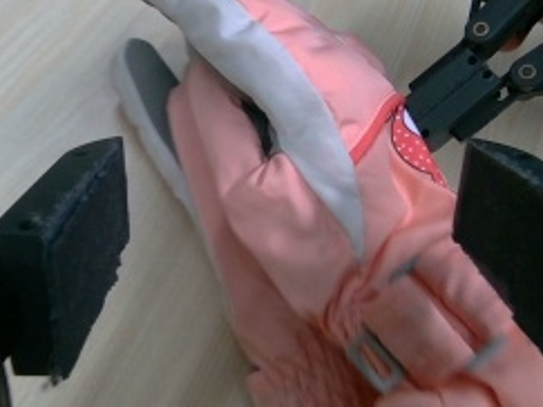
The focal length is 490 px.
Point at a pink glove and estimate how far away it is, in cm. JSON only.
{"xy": [367, 307], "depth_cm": 13.2}
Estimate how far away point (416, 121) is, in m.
0.16
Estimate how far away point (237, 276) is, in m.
0.16
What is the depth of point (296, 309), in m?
0.15
